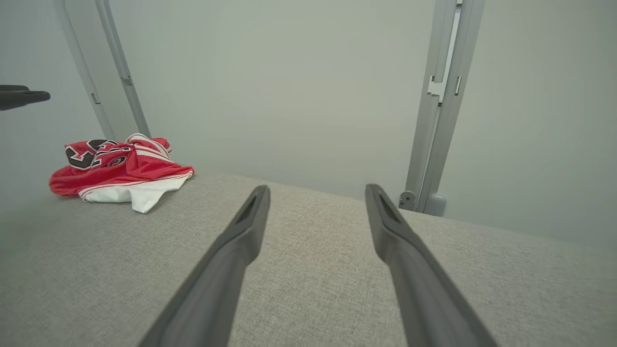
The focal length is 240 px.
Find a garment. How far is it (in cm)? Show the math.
Location: (120, 174)
Endpoints: (66, 157), (184, 182)
Size in pixels = sqrt((184 - 66)^2 + (182 - 157)^2) = 121 px
Physical size ≈ 19.8 cm
Depth = focal length * physical size / size in pixels = 240 * 19.8 / 121 = 39.3 cm
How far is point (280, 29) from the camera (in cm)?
54.8
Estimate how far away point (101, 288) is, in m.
0.21
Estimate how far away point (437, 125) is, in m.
0.50
